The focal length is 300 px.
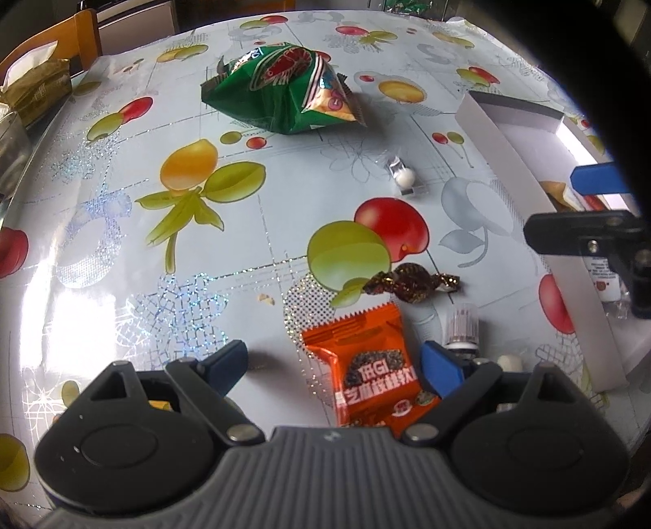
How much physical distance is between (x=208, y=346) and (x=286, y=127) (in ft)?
0.598

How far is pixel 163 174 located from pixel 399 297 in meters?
0.211

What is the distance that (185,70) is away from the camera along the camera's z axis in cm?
30.8

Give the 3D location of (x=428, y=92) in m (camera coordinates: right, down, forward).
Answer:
(0.117, -0.215, 0.303)

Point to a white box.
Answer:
(509, 171)

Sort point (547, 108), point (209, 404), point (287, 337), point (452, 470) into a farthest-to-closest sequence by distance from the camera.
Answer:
point (547, 108) > point (287, 337) > point (209, 404) > point (452, 470)

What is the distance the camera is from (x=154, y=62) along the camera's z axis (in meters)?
0.328

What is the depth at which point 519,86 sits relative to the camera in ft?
1.191

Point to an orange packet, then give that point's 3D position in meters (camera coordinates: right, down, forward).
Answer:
[368,366], at (0.019, 0.046, 0.141)

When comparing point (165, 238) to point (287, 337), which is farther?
point (165, 238)

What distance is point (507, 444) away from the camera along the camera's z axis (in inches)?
1.86

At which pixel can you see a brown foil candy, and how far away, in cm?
(413, 282), 17.1 cm

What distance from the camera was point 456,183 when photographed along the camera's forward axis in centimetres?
23.2

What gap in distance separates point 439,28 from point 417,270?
635 mm

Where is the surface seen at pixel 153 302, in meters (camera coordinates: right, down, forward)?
(-0.113, 0.020, 0.168)

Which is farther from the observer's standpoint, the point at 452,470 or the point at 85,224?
the point at 85,224

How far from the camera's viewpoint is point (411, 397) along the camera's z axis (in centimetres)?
13.2

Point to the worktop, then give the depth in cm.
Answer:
(122, 252), 18.1 cm

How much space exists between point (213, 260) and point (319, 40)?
0.390 meters

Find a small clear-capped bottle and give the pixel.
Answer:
(461, 328)

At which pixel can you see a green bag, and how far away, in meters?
(281, 92), 0.198 meters

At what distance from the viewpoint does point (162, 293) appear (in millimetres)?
172

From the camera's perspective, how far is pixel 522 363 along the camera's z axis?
0.161m
